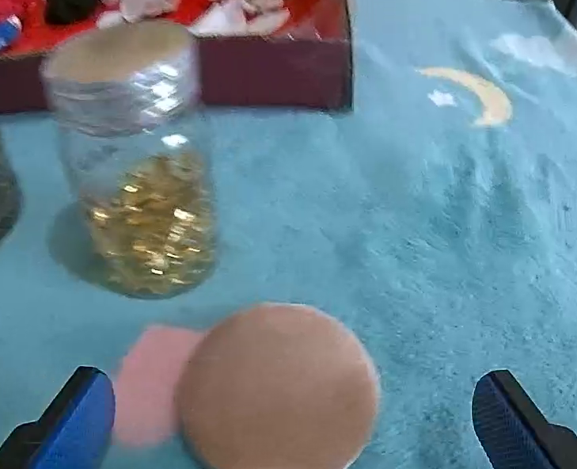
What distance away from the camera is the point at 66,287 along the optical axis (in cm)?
15.8

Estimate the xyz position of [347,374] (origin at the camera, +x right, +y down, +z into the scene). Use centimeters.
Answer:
(1.6, 3.7, 12.6)

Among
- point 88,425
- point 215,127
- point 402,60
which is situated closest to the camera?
point 88,425

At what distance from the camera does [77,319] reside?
149 millimetres

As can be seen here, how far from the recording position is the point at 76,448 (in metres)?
0.09

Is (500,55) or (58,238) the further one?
(500,55)

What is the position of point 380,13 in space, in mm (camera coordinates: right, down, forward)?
(69, -167, 340)

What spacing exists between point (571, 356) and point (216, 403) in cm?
11.3

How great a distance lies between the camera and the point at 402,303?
0.15 meters

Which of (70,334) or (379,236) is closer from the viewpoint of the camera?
(70,334)

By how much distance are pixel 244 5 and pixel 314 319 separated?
9.96 inches

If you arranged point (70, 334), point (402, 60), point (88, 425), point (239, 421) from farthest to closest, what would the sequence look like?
point (402, 60), point (70, 334), point (239, 421), point (88, 425)

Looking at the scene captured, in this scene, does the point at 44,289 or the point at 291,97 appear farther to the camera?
the point at 291,97

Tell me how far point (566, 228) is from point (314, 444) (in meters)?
0.14

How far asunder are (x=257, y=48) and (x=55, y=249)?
11.9 centimetres

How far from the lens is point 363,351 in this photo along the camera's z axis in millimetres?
133

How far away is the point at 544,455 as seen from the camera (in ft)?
0.24

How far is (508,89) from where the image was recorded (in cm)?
26.2

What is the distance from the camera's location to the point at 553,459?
0.07 metres

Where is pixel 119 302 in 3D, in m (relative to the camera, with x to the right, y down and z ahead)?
(-0.056, 0.022, 0.155)

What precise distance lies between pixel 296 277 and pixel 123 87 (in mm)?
85

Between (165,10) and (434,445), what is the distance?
320 mm

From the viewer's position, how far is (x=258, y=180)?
19.8cm
